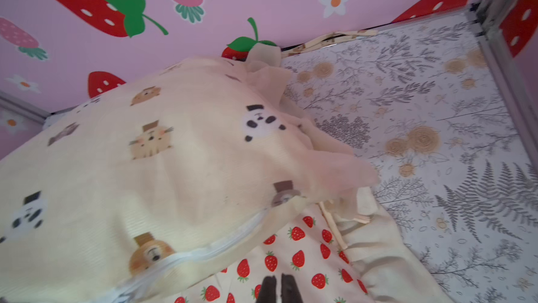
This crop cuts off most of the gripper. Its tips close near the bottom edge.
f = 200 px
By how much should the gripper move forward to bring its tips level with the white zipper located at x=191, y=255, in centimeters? Around 2.9 cm forward.
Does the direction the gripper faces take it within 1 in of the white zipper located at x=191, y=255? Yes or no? No
